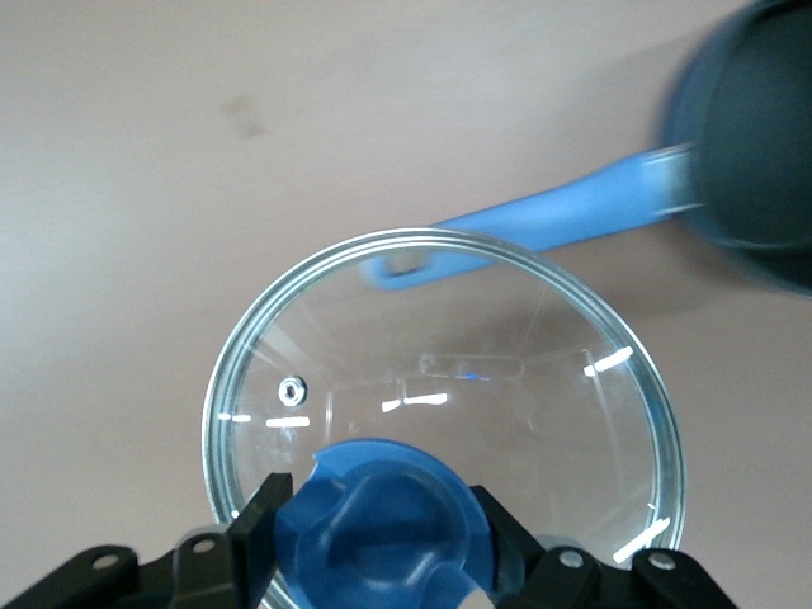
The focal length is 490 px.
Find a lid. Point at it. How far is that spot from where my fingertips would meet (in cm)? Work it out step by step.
Where the fingertips would meet: pixel (379, 495), depth ≈ 16.4 cm
Lid: pixel (500, 368), depth ≈ 36.0 cm
Forward = object depth - fingertip depth = 36.0 - 16.4 = 19.6 cm
Right of the fingertips ≈ 7.7 cm
Down from the fingertips ≈ -1.9 cm
Total distance = √(forward² + right² + down²) = √(19.6² + 7.7² + (-1.9)²) = 21.1 cm
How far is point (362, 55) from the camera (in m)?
0.334
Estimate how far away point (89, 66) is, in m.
0.371
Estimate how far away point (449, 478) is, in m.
0.132
